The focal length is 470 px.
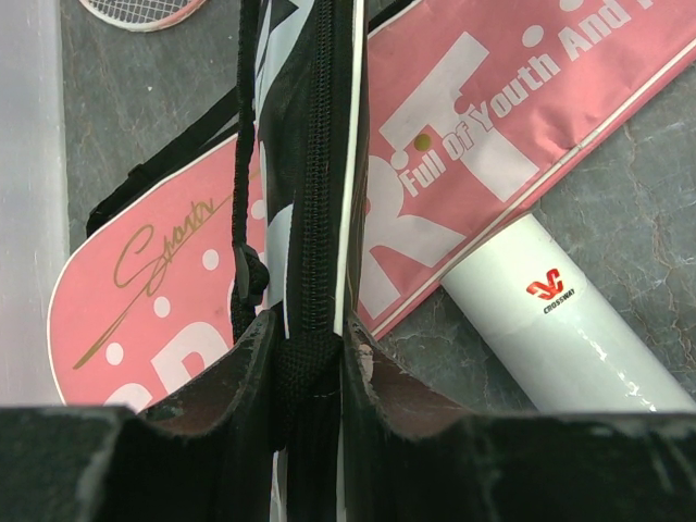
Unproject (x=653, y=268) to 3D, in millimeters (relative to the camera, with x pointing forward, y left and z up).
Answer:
(284, -176, -4)

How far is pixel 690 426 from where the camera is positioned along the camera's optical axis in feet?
0.114

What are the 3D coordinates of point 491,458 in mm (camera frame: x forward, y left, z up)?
(33, -10, -13)

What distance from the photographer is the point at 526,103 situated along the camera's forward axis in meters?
0.276

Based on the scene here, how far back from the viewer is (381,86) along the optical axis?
1.091 ft

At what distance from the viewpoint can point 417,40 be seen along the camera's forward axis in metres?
0.319

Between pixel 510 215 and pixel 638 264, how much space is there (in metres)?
0.079

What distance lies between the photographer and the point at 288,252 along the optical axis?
12.7cm

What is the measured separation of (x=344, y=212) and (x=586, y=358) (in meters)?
0.177

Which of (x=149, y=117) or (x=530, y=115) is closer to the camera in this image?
(x=530, y=115)

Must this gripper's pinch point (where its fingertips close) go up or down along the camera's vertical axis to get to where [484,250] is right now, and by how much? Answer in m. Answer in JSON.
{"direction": "up", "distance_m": 0.025}

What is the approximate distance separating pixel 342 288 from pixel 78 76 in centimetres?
48.6

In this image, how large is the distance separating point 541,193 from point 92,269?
1.279 ft

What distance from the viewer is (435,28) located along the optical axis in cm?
31.2

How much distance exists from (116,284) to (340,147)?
36.7 centimetres

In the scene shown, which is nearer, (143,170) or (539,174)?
(539,174)

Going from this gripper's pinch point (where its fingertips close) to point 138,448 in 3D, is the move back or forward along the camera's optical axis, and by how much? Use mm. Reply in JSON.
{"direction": "back", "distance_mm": 116}

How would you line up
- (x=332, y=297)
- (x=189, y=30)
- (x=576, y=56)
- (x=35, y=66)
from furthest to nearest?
(x=35, y=66), (x=189, y=30), (x=576, y=56), (x=332, y=297)

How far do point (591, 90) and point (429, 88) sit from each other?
3.83 inches

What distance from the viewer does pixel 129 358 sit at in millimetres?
415

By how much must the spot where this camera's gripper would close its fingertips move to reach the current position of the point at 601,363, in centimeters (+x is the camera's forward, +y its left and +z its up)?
(9.1, -13.7, -3.2)

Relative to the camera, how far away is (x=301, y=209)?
0.127 metres

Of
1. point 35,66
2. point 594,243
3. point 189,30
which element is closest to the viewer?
point 594,243

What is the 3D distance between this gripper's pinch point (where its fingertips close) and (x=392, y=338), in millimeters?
202

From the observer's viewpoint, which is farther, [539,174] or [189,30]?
[189,30]

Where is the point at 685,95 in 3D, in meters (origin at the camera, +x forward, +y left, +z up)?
(0.277, -0.190, 0.094)

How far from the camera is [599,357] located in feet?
0.788
